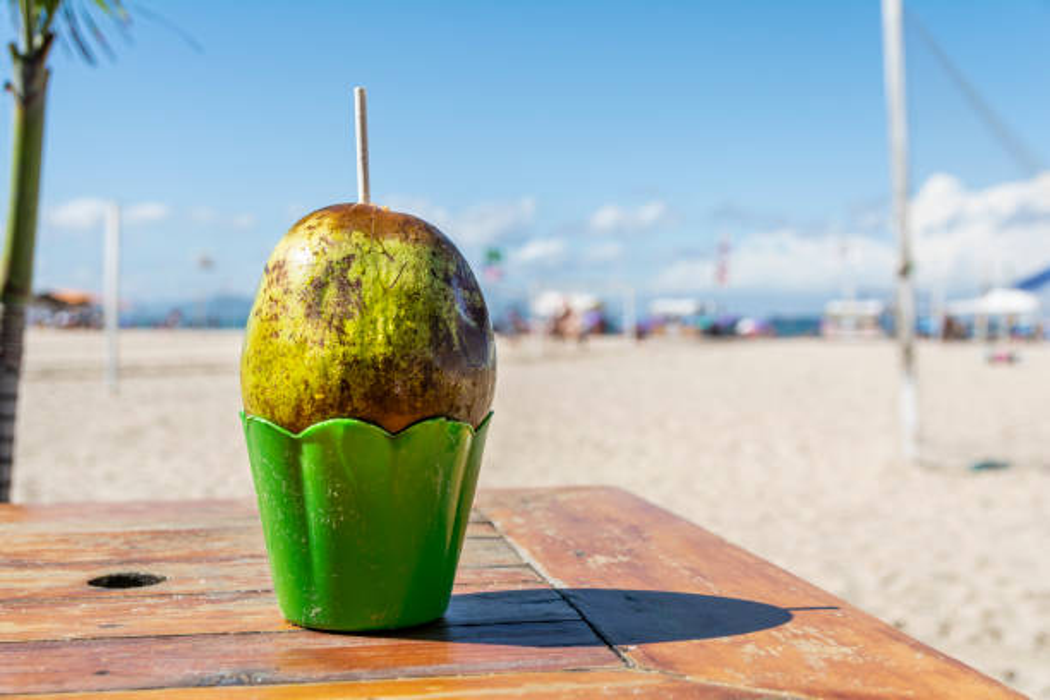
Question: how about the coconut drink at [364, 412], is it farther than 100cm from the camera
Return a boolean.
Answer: False

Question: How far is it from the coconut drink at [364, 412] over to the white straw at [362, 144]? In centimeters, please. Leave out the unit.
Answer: 18.7

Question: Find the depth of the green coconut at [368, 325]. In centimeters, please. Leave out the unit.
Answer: 76.5

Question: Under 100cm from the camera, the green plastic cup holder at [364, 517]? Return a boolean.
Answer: True

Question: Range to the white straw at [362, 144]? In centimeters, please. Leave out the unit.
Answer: 82.0

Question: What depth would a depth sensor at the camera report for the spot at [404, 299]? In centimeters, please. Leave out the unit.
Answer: 77.5

